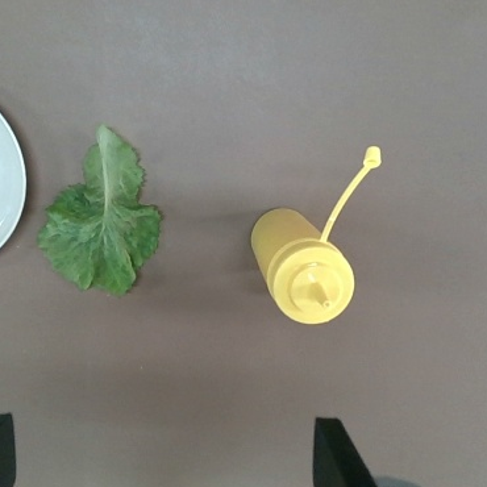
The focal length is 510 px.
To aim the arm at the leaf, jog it 92 millimetres to the left and 26 millimetres up.
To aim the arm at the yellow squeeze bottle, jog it 91 millimetres to the right and 11 millimetres up.
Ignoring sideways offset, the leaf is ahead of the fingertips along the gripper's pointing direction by 362 millimetres.
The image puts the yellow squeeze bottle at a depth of 372 millimetres.
